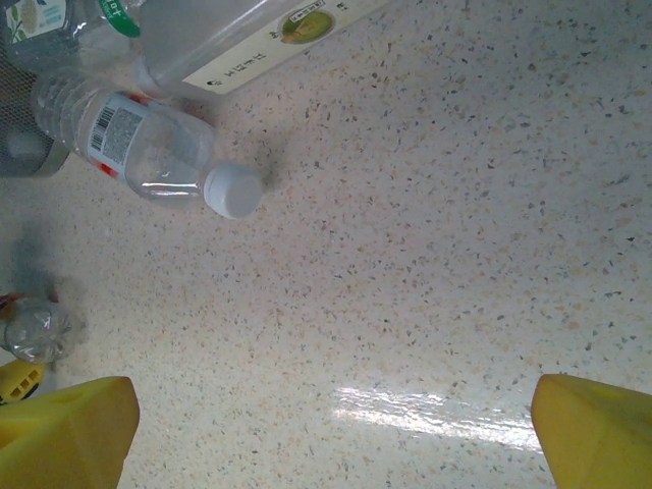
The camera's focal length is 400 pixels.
**Locate a larger labelled bottle with one point. Format: JSON**
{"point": [225, 35]}

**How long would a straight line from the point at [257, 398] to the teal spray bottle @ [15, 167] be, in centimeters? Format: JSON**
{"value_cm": null}

